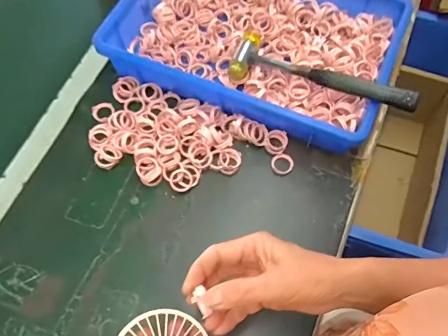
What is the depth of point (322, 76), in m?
0.450
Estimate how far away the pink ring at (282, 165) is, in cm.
49.2
